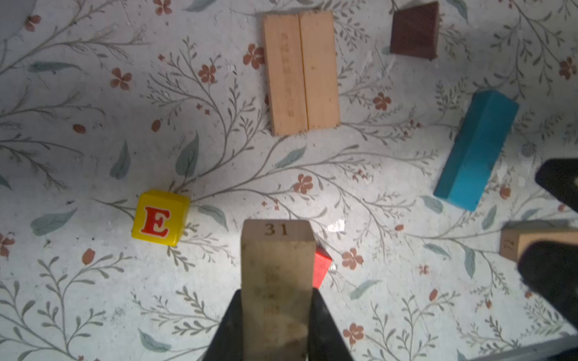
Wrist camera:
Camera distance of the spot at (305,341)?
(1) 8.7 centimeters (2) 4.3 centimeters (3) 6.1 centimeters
1
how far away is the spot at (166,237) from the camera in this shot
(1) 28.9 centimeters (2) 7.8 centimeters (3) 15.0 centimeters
3
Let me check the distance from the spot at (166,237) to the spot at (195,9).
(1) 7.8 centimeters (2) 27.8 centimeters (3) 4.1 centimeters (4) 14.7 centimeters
4
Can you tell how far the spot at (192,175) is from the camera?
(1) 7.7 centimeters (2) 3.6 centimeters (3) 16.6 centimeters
3
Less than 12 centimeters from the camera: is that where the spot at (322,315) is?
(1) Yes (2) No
1
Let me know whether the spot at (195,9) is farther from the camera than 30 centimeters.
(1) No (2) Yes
1
